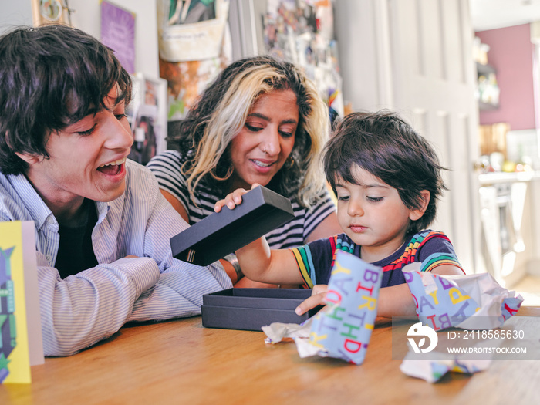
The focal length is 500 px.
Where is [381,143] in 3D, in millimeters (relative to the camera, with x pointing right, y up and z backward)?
(246, 131, -1112)

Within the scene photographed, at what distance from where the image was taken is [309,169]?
1575 millimetres

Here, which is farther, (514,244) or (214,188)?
(514,244)

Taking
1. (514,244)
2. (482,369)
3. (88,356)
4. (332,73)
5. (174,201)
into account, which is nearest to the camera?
(482,369)

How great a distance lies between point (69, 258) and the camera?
103 cm

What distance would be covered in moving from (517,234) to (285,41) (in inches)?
125

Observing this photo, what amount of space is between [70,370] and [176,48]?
142 cm

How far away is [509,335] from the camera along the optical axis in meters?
0.73

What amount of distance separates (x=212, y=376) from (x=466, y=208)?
279 centimetres

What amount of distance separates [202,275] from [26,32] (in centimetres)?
55

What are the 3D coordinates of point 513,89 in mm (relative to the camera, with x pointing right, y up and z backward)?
(2623, 1222, -5430)

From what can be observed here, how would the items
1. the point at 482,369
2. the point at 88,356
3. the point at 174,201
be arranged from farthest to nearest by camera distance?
the point at 174,201 → the point at 88,356 → the point at 482,369

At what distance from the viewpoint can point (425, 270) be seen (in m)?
0.94

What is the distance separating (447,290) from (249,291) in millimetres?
373

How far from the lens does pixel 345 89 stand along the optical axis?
283 centimetres

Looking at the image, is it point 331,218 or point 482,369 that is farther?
point 331,218

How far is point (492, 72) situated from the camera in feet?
17.8

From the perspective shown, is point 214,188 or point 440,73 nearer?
point 214,188

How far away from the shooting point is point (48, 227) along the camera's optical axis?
3.06 ft

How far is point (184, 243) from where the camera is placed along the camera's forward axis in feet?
2.83

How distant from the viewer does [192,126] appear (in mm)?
1490

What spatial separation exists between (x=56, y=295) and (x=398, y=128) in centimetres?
79

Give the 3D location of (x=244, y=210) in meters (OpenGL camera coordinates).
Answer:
(-0.04, -0.01, -0.81)
